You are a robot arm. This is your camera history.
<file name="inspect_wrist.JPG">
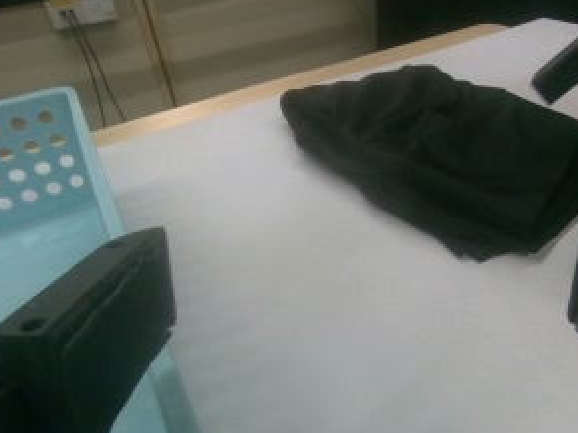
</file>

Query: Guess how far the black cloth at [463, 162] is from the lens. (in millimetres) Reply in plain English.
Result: About 272mm from the camera.
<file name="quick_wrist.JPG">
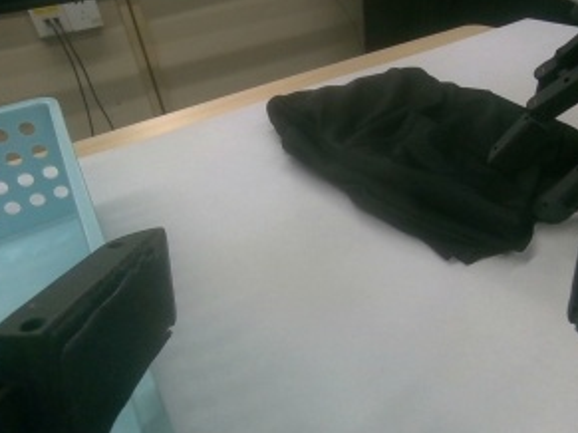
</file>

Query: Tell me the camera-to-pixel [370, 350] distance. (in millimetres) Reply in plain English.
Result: 200mm, roughly.
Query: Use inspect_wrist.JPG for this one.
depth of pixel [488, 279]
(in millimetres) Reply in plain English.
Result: Its depth is about 223mm.
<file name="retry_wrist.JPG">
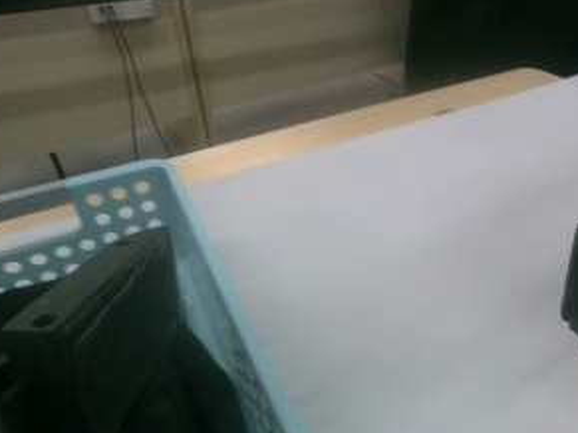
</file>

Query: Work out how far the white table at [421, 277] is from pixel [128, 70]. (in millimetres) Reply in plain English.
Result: It's about 1285mm.
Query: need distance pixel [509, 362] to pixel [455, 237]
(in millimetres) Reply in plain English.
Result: Roughly 116mm.
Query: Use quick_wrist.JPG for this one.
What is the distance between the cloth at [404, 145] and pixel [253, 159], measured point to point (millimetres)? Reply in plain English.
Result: Approximately 129mm.
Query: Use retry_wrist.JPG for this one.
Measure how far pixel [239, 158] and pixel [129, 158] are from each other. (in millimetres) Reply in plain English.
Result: Around 1387mm.
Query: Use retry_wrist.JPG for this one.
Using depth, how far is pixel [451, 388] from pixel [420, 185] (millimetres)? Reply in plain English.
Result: The distance is about 208mm.
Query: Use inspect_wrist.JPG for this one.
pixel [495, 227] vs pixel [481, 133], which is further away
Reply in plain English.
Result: Pixel [481, 133] is further.
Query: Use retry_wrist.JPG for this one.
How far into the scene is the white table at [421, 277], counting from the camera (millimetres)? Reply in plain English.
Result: About 312mm from the camera.
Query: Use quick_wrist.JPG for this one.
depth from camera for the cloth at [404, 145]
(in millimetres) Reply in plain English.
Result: That's 292mm.
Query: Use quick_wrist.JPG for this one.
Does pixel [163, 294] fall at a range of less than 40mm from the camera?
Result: No.
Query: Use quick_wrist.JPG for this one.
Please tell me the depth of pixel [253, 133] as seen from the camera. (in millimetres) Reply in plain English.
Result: About 400mm.
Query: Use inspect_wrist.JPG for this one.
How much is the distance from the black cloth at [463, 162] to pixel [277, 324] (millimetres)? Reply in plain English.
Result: Roughly 159mm in a straight line.
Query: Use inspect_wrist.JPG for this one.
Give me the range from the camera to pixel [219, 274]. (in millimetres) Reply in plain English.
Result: Pixel [219, 274] sits about 253mm away.
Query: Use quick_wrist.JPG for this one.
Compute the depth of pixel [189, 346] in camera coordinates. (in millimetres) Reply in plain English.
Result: Pixel [189, 346] sits about 218mm away.
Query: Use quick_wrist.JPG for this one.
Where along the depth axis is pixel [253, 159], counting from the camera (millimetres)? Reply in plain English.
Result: Roughly 362mm from the viewpoint.
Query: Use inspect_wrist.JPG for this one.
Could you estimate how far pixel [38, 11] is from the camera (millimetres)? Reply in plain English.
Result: Depth: 1209mm.
